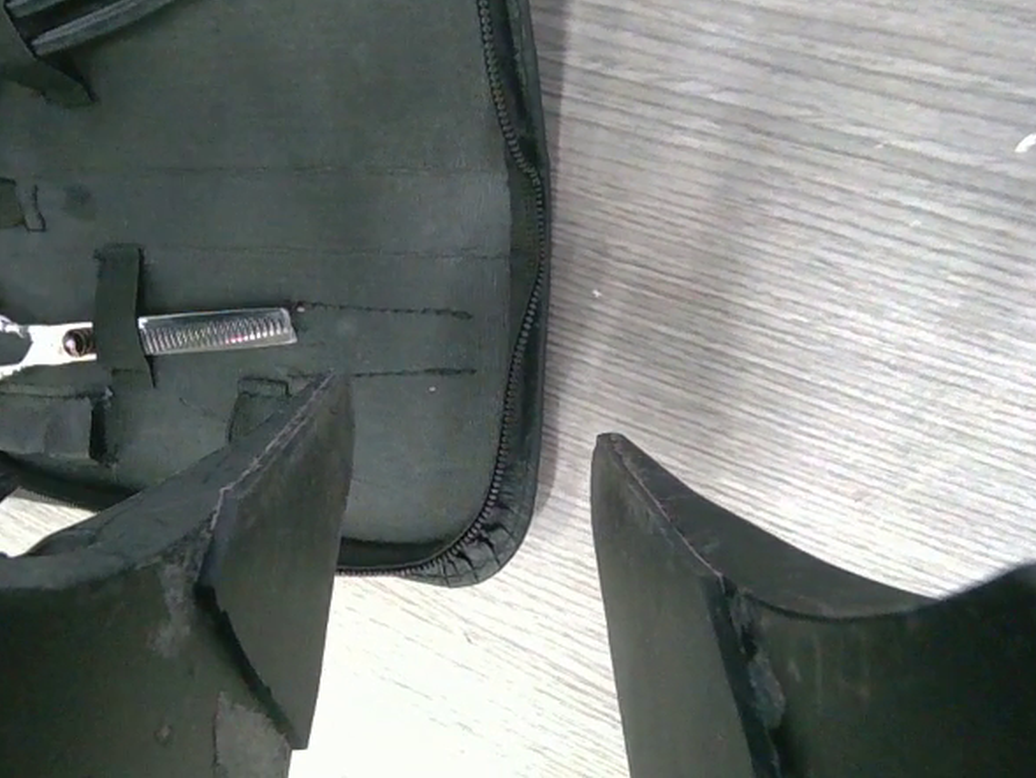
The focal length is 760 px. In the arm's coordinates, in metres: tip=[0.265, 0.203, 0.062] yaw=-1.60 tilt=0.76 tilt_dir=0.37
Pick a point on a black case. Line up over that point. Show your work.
Black case: at (301, 148)
Spot straight below the gripper: (520, 400)
Offset right in the image ≈ -0.062 m
Offset up in the image ≈ 0.061 m
Image right, in the arm's axes = (cos(yaw), sin(yaw)) = (cos(-1.60), sin(-1.60)) = (-0.029, -1.000)
Image up, in the arm's axes = (-sin(yaw), cos(yaw)) = (1.000, -0.029)
Move = offset right × image right + offset up × image up = -0.062 × (-0.029, -1.000) + 0.061 × (1.000, -0.029) = (0.063, 0.060) m
Goal = tip + move = (0.265, 0.203) + (0.063, 0.060) = (0.328, 0.263) m
Distance to move = √(0.063² + 0.060²) = 0.087 m
Already lined up (within 0.02 m)? 0.087 ≥ 0.02, so no
